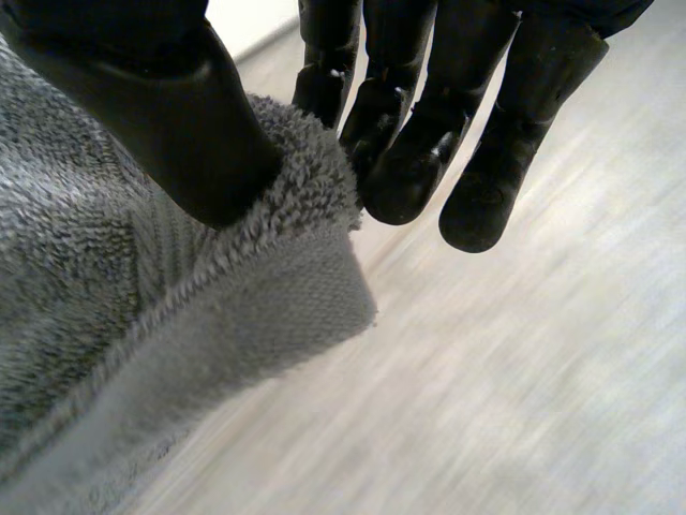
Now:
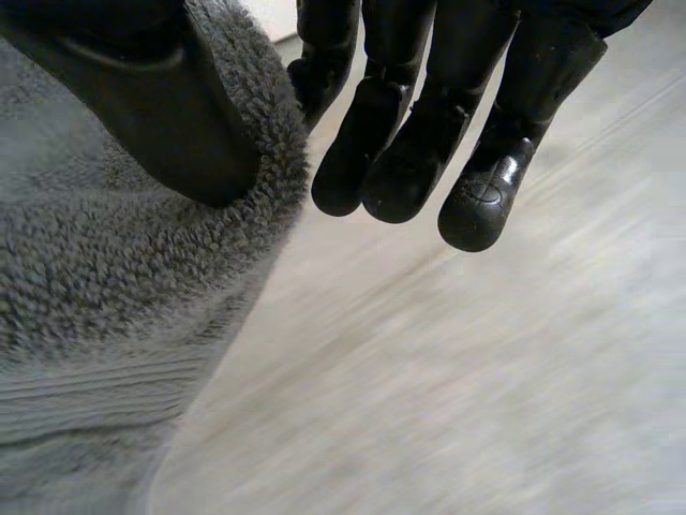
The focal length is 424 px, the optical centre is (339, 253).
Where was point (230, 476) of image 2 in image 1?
[245, 488]
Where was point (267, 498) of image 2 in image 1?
[284, 501]
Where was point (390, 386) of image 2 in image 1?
[382, 370]
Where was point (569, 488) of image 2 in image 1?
[569, 427]
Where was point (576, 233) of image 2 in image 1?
[529, 190]
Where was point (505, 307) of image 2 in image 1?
[476, 273]
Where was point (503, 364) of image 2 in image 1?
[484, 326]
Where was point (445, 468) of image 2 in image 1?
[448, 435]
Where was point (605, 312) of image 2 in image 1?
[570, 258]
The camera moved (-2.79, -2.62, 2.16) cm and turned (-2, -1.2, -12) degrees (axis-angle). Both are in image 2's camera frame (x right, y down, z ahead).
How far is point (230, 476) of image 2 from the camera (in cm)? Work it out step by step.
Match in image 1: (245, 488)
Lens distortion: small
With the camera's turn undone = (245, 488) rotated by (2, 1.2, 12) degrees = (212, 445)
Shift in y = 445 - 476 = -31 px
Pixels from centre = 445 - 253 = 192 px
Depth = (focal length * move down - pixels from centre * move ahead) / shift = (424 * (-2.62) - 192 * 2.16) / (-31) = (-1110.88 - 414.72) / (-31) = -1525.6 / (-31) = 49.2 cm
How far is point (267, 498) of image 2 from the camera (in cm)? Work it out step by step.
Match in image 1: (284, 501)
Lens distortion: small
With the camera's turn undone = (284, 501) rotated by (2, 1.2, 12) degrees = (246, 465)
Shift in y = 465 - 498 = -33 px
Pixels from centre = 465 - 253 = 212 px
Depth = (focal length * move down - pixels from centre * move ahead) / shift = (424 * (-2.62) - 212 * 2.16) / (-33) = (-1110.88 - 457.92) / (-33) = -1568.8 / (-33) = 47.5 cm
